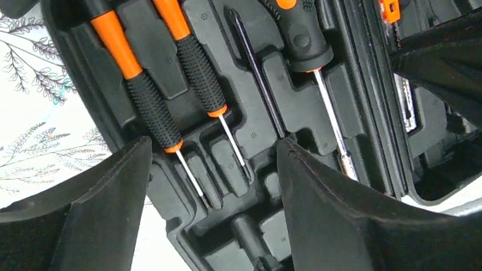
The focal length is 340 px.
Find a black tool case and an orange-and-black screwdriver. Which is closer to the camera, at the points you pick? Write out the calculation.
Black tool case: pixel (233, 242), depth: about 20.9 cm
Orange-and-black screwdriver: pixel (151, 107), depth: about 17.0 cm
Comparison: 17.0 < 20.9
Closer to the camera: orange-and-black screwdriver
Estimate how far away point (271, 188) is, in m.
0.21
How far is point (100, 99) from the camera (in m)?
0.16
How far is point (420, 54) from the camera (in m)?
0.19
